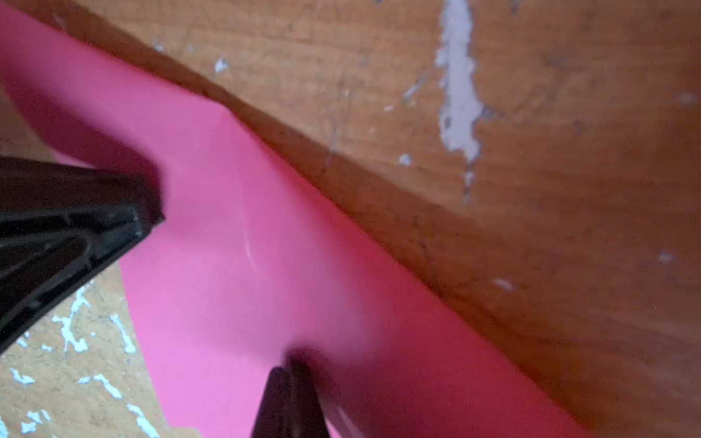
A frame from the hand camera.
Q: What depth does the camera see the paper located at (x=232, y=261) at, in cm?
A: 9.0
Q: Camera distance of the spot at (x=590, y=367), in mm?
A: 82
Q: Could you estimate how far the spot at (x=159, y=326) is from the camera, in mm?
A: 103
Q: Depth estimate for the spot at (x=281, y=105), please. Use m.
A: 0.074
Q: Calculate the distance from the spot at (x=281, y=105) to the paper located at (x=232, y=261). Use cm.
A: 4.1
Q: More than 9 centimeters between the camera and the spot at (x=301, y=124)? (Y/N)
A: N
